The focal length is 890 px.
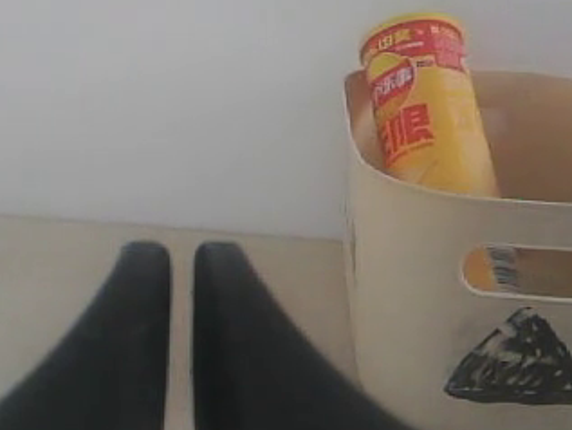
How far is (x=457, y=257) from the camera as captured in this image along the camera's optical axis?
447 millimetres

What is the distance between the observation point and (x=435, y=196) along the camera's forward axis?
16.94 inches

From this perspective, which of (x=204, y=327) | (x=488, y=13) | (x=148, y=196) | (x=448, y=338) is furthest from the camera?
(x=148, y=196)

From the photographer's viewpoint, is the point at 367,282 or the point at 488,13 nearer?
the point at 367,282

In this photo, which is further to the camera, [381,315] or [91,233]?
[91,233]

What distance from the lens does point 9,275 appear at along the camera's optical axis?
25.59 inches

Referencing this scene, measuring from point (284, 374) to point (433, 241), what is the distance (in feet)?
1.205

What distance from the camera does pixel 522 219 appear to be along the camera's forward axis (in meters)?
0.424

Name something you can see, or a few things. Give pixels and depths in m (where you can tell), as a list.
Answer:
- yellow-red chip tube [428, 109]
- triangle bin [412, 304]: 0.472 m

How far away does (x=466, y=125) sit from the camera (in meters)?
0.540

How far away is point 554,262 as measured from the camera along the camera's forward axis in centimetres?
48.3

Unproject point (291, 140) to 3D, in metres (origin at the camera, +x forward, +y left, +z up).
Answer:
(0.702, -0.005, 0.059)

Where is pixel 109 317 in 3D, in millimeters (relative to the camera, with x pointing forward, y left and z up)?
(93, 18, -11)

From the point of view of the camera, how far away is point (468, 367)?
48.3 cm

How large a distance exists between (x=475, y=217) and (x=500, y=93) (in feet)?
0.847

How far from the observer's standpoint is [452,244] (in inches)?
17.44

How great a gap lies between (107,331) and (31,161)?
0.666 m

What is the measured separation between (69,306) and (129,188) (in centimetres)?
14.5
